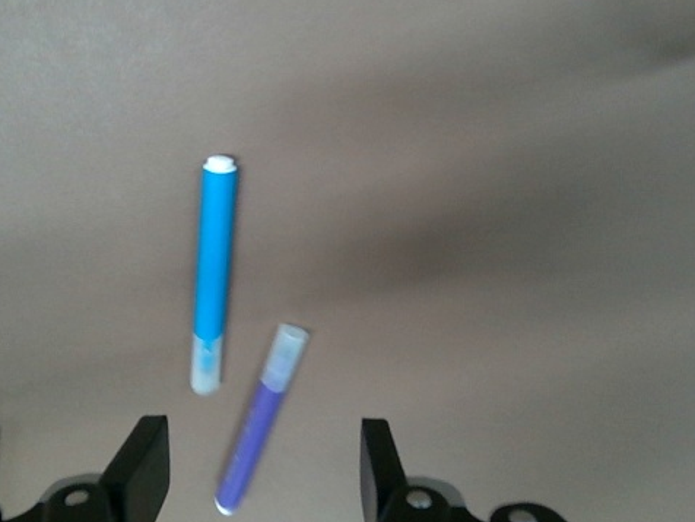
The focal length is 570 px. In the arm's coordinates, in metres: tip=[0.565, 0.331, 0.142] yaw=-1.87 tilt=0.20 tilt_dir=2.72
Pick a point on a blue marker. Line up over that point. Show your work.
Blue marker: pixel (213, 271)
Going straight down, the gripper lands at: (289, 268)
Gap right in the picture ~ -0.039 m
Gap up in the picture ~ 0.002 m
Picture right, in the arm's axes = (cos(yaw), sin(yaw)) = (cos(-1.87), sin(-1.87)) = (-0.295, -0.956)
Picture up, in the arm's axes = (-sin(yaw), cos(yaw)) = (0.956, -0.295)
Move = gap right * picture right + gap up * picture up = -0.039 * (-0.295, -0.956) + 0.002 * (0.956, -0.295) = (0.013, 0.037) m
New position = tip + move = (0.565, 0.331) + (0.013, 0.037) = (0.578, 0.368) m
Length of the move = sqrt(0.013**2 + 0.037**2) = 0.039 m
Lined up before moving (within 0.02 m)? 0.039 >= 0.02, so no
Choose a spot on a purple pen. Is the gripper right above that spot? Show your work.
Purple pen: pixel (257, 423)
Going straight down, the gripper lands at: (289, 268)
Gap right in the picture ~ -0.020 m
Gap up in the picture ~ -0.093 m
Picture right, in the arm's axes = (cos(yaw), sin(yaw)) = (cos(-1.87), sin(-1.87)) = (-0.295, -0.956)
Picture up, in the arm's axes = (-sin(yaw), cos(yaw)) = (0.956, -0.295)
Move = gap right * picture right + gap up * picture up = -0.020 * (-0.295, -0.956) + (-0.093) * (0.956, -0.295) = (-0.083, 0.047) m
New position = tip + move = (0.565, 0.331) + (-0.083, 0.047) = (0.482, 0.378) m
Length of the move = sqrt((-0.083)**2 + 0.047**2) = 0.095 m
Lined up (within 0.02 m)? 0.095 >= 0.02, so no
